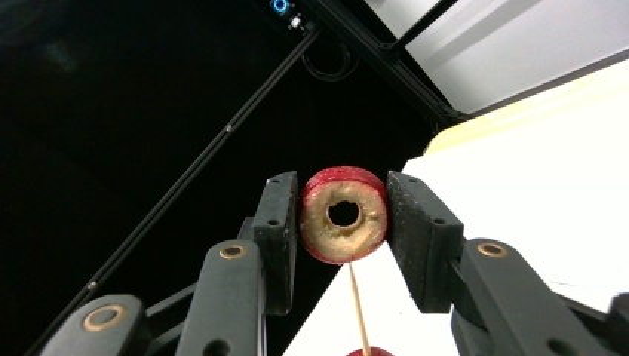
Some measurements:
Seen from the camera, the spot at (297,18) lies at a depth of 1.48 m.
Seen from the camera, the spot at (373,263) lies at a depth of 0.50 m.
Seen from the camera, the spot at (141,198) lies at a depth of 1.15 m.
